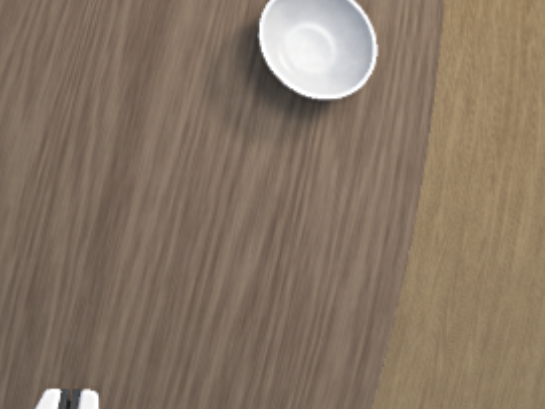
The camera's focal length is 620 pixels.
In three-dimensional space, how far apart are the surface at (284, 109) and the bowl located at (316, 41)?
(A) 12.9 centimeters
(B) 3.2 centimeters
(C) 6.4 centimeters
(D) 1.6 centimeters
C
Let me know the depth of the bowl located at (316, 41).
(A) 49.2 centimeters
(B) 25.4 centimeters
A
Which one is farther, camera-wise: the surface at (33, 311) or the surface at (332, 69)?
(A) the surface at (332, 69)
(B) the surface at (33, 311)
A
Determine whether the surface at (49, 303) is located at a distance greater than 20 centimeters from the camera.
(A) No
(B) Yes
B
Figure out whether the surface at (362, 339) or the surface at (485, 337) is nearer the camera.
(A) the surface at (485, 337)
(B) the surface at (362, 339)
B
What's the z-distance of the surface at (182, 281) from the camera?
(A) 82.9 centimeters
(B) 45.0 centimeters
B
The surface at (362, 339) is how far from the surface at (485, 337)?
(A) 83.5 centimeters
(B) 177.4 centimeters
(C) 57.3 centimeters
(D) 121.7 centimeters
D
